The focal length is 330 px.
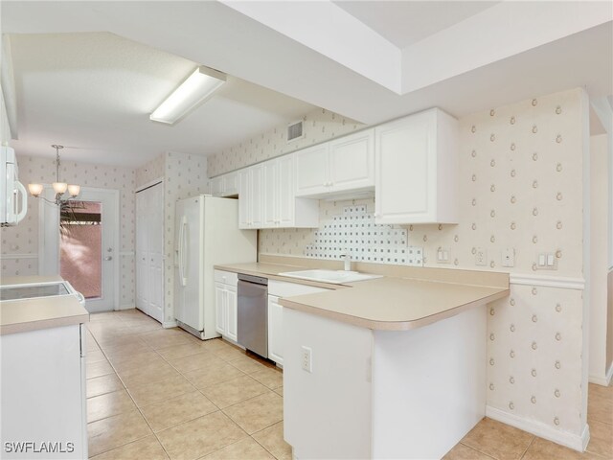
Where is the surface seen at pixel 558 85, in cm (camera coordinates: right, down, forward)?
(151, -86, 198)

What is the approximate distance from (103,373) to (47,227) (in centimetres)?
327

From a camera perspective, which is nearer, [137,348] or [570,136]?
[570,136]

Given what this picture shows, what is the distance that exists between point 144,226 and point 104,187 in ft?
3.36

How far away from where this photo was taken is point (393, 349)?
5.00 feet

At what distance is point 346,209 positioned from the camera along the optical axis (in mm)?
3309

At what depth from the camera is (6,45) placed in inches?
78.0

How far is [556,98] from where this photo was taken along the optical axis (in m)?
2.07

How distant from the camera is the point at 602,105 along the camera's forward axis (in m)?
2.50

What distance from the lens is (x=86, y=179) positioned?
5508 mm

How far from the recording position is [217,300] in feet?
13.2

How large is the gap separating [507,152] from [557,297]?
990mm

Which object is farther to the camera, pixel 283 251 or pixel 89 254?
pixel 89 254

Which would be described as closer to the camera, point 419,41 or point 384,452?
point 384,452

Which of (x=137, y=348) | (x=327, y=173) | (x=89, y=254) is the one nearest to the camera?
(x=327, y=173)

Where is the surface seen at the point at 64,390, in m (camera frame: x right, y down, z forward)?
(-1.07, 0.71, 1.47)

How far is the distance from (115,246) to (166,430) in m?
4.43

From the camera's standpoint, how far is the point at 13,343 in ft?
4.50

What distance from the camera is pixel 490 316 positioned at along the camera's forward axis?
91.9 inches

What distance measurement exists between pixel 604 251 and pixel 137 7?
3.61m

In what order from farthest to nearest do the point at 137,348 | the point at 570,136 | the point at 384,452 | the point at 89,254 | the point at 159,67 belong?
the point at 89,254
the point at 137,348
the point at 159,67
the point at 570,136
the point at 384,452

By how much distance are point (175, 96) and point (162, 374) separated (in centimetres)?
246

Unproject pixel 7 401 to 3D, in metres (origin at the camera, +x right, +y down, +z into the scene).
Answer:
(-1.22, 0.70, 1.35)
